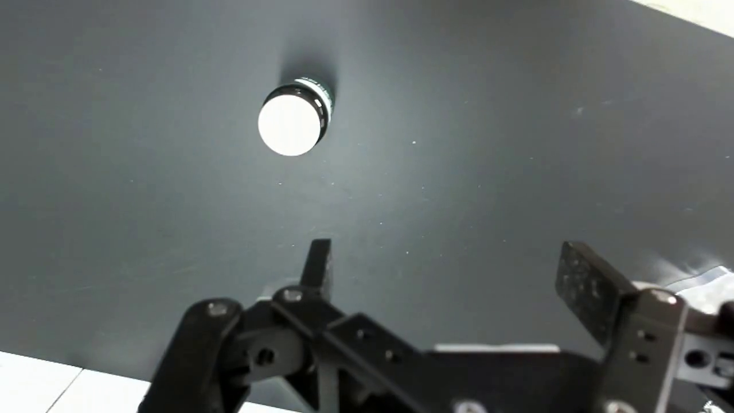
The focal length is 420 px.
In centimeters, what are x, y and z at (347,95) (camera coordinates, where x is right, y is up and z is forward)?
(-2.5, 12.9, 48.1)

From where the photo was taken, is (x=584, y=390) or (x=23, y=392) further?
(x=23, y=392)

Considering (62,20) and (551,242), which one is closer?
(62,20)

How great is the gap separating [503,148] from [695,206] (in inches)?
10.64

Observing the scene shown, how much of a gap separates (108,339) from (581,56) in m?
0.740

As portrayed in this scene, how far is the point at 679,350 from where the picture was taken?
9.0 centimetres

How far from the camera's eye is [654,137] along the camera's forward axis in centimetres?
50.7

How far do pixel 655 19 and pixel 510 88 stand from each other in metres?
0.163

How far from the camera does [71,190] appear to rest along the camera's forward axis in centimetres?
52.5

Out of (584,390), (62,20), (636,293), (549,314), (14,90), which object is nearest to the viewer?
(584,390)

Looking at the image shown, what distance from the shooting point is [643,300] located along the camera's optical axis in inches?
4.51

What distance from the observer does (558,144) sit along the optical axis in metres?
0.508

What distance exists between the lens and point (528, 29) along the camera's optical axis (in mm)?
455

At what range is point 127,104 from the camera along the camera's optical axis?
0.481 m

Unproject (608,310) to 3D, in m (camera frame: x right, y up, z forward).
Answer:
(0.073, -0.031, 0.128)

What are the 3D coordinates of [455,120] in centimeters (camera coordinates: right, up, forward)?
(10.1, 10.4, 49.4)

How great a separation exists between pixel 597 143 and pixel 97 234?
0.643 metres

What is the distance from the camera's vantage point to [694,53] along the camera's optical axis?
46.8 centimetres

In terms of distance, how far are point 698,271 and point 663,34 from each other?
1.098 ft

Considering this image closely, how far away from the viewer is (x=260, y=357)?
11.3 cm

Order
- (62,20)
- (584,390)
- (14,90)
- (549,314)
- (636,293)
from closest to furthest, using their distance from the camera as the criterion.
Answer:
1. (584,390)
2. (636,293)
3. (62,20)
4. (14,90)
5. (549,314)

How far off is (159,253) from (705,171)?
710mm
